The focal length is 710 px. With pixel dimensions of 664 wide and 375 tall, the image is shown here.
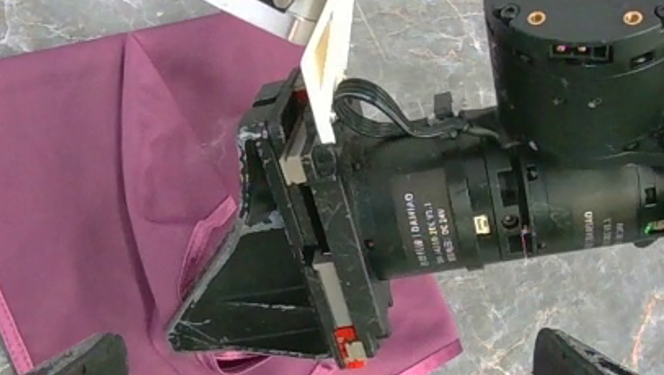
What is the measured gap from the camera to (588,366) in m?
0.11

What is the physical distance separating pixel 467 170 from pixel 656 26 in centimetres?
8.5

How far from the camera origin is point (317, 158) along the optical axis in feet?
0.74

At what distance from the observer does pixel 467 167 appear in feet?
0.78

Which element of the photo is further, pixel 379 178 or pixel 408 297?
pixel 408 297

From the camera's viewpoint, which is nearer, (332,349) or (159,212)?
(332,349)

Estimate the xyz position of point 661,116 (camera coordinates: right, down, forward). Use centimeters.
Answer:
(9.1, -1.9, 19.5)

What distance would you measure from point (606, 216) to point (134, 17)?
0.28 meters

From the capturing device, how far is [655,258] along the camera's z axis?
60.3 centimetres

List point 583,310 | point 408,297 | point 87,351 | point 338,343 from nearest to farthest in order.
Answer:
point 87,351
point 338,343
point 408,297
point 583,310

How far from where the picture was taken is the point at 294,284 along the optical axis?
27.5cm

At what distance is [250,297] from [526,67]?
0.15 m

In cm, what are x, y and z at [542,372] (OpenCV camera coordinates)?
(4.2, 3.7, 13.9)

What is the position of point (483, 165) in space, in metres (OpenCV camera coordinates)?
(0.051, -0.007, 0.238)

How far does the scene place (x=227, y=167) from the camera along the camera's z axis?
15.94 inches

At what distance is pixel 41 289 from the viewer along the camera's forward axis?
0.34 m

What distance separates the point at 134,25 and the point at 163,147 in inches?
2.77

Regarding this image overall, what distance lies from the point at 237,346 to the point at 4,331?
0.12 m

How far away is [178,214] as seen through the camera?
15.02 inches

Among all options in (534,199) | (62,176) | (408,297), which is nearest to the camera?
(534,199)

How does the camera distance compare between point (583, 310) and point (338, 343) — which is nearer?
point (338, 343)

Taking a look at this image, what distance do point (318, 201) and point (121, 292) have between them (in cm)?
16.8

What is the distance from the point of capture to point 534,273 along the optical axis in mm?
518
